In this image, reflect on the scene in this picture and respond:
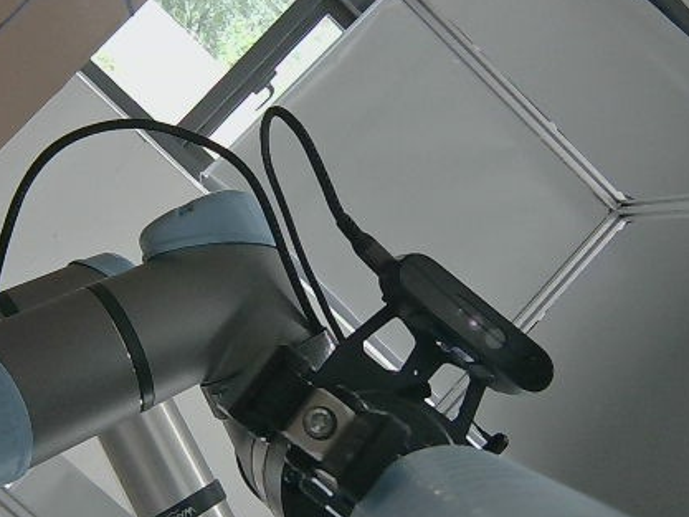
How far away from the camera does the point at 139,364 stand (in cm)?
42.0

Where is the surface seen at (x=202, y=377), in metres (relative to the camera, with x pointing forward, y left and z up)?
(0.456, 0.085, -0.071)

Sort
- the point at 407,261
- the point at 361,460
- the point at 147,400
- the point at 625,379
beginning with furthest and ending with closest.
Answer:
the point at 625,379 > the point at 147,400 > the point at 407,261 > the point at 361,460

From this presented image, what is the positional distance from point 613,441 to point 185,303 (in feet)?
8.407

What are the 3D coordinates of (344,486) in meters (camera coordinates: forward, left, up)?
(0.250, 0.000, -0.074)

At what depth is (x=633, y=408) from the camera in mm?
2734

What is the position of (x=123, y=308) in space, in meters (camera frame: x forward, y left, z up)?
(0.427, 0.125, -0.028)

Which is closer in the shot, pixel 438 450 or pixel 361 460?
pixel 438 450

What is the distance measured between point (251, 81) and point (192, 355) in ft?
8.086

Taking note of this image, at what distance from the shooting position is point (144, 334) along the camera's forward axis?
1.394 feet

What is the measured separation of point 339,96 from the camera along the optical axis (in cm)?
261.3

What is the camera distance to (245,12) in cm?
280.5

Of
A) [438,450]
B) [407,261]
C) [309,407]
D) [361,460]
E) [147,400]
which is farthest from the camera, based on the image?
[147,400]

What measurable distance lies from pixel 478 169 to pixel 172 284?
232.2 centimetres

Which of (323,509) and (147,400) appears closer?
(323,509)

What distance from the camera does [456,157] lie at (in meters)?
2.667

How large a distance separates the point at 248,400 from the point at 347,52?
2461 millimetres

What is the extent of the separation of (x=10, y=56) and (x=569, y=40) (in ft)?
7.295

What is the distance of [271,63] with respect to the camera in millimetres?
2815

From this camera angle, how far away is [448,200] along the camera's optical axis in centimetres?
265.1

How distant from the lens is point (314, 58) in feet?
9.309

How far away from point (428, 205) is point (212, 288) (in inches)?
87.44

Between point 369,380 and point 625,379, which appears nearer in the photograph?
point 369,380
